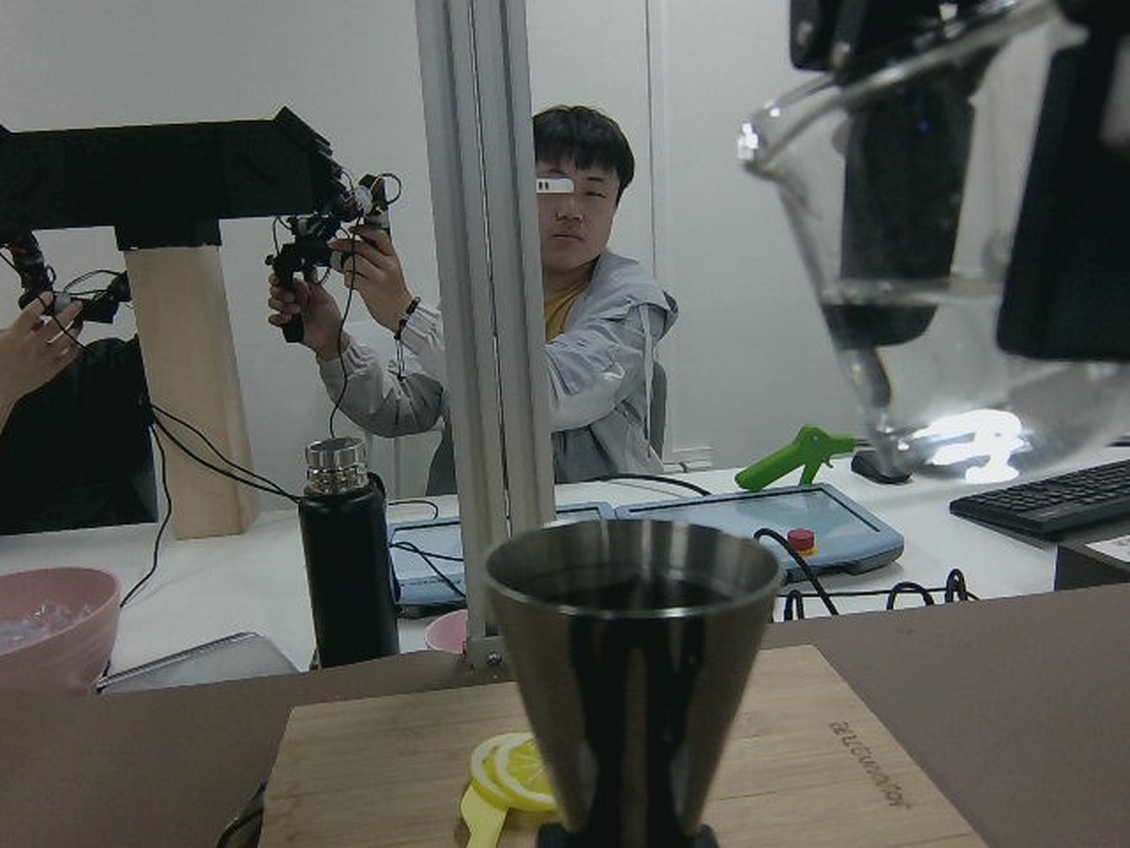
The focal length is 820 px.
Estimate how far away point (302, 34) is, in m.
2.205
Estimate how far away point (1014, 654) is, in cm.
53.5
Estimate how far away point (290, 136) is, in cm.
103.9
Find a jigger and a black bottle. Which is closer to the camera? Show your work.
Jigger: at (632, 619), depth ≈ 13.3 cm
Black bottle: at (343, 504), depth ≈ 67.6 cm
Compare the depths: 13.3 < 67.6
Answer: jigger
